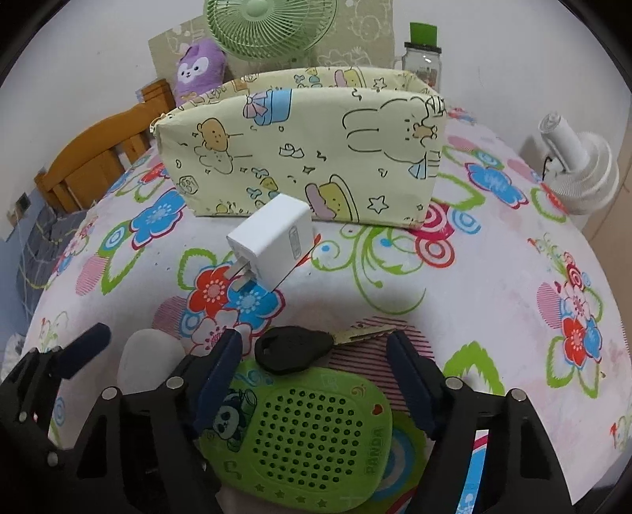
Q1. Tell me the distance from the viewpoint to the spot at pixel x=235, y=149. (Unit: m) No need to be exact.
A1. 0.13

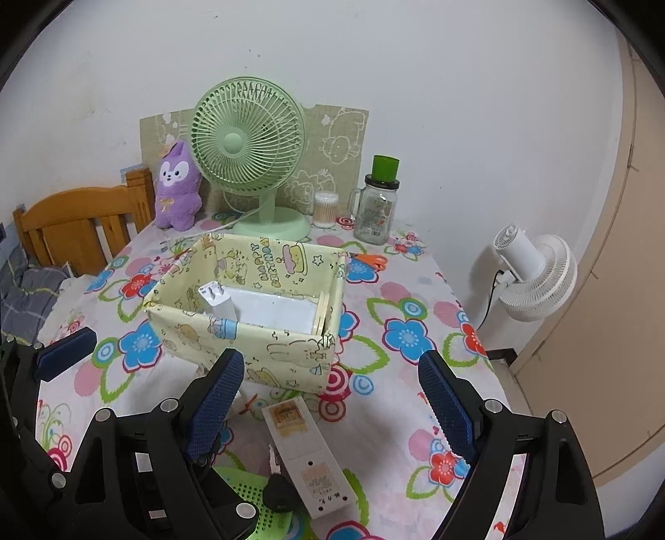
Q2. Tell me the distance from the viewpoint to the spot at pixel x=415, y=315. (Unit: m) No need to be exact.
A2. 0.38

